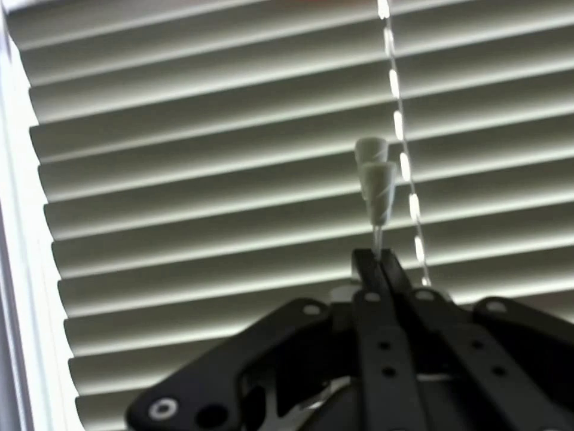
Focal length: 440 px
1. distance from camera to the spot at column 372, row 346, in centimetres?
9.6 centimetres
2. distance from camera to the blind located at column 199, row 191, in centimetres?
22.3 centimetres
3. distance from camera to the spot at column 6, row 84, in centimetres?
24.0 centimetres
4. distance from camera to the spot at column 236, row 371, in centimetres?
9.5 centimetres
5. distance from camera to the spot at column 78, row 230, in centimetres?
23.2 centimetres
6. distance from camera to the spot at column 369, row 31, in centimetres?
21.3 centimetres
